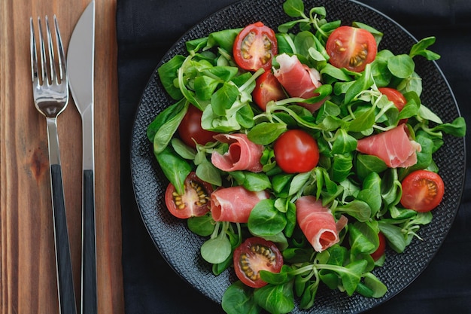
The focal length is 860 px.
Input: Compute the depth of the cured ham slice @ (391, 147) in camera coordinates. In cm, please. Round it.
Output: 59
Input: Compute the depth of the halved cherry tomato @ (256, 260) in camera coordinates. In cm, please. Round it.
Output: 61
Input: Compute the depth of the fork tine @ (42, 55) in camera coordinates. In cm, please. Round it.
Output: 62
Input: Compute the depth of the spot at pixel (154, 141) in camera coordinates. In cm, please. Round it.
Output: 60
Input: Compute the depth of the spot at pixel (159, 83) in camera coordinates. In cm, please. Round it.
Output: 61
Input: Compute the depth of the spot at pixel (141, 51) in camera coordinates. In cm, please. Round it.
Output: 64
